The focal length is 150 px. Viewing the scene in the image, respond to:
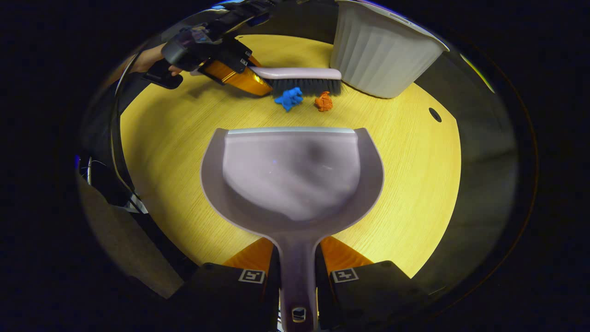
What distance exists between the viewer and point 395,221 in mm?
181

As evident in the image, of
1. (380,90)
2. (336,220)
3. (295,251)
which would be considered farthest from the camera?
(380,90)

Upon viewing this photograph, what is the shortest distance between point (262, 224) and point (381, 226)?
0.561 ft

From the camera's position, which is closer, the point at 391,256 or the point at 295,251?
the point at 295,251

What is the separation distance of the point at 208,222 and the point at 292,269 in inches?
6.15

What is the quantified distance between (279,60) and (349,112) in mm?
261

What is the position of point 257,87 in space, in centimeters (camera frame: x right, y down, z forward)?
(-6.1, -14.9, 19.6)

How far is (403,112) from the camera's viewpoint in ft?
0.806

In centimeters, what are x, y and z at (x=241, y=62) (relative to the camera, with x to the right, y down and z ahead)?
(-7.5, -16.6, 13.9)

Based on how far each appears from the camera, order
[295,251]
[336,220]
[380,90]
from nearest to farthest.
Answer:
[295,251] → [336,220] → [380,90]

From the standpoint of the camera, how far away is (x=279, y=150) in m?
0.190

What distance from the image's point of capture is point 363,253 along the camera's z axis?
0.167 metres

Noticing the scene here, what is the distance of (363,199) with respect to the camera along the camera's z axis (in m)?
0.148

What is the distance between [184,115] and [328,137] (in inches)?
12.07

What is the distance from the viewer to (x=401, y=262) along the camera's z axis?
156mm

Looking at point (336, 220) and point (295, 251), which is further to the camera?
point (336, 220)

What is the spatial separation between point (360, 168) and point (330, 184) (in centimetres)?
4.9

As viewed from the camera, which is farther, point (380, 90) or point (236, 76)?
point (380, 90)

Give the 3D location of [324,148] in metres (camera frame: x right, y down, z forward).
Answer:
(0.038, -0.032, 0.192)

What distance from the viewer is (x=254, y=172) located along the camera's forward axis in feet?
0.598

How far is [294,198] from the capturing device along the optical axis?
17.4 cm

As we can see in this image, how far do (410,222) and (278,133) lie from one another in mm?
270

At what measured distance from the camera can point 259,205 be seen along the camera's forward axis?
0.553ft
